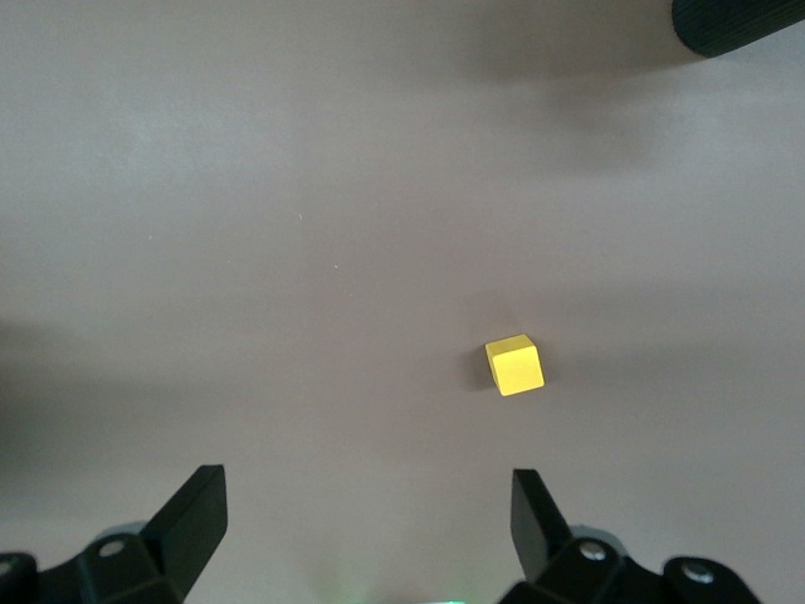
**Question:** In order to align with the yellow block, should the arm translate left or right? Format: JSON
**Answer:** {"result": "right"}

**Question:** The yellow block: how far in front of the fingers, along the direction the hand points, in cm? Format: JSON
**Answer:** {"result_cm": 35.7}

